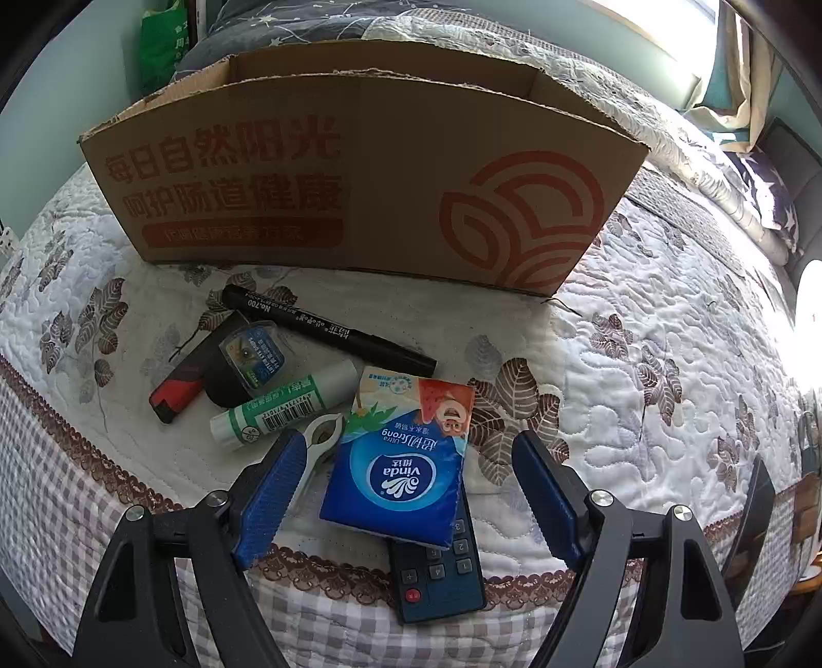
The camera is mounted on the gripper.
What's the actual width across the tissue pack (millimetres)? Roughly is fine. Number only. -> 49
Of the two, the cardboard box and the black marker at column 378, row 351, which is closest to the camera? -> cardboard box
